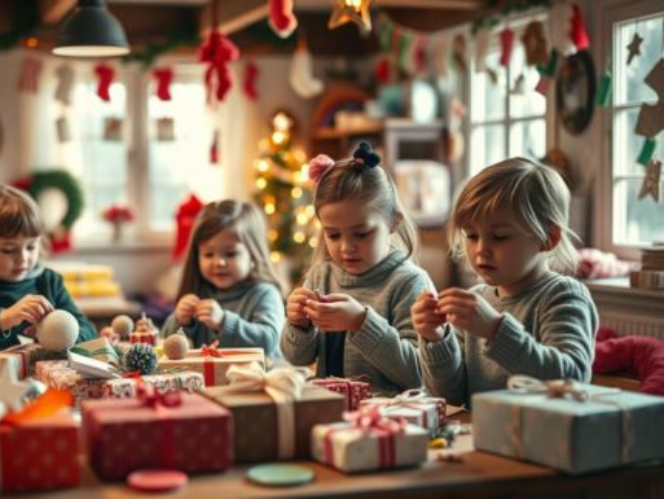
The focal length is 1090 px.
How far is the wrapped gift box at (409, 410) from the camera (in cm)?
202.3
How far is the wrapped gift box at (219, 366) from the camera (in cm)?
242.6
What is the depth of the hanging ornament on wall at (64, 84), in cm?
665.6
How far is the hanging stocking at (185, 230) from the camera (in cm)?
637.3
